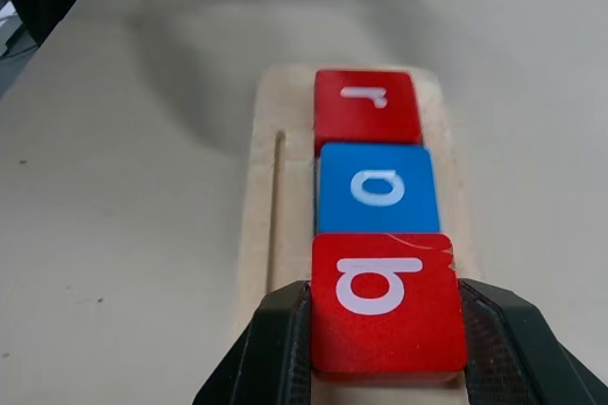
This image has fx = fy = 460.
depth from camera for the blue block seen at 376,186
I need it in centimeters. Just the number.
11.4

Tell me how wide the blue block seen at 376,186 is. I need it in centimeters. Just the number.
2.8

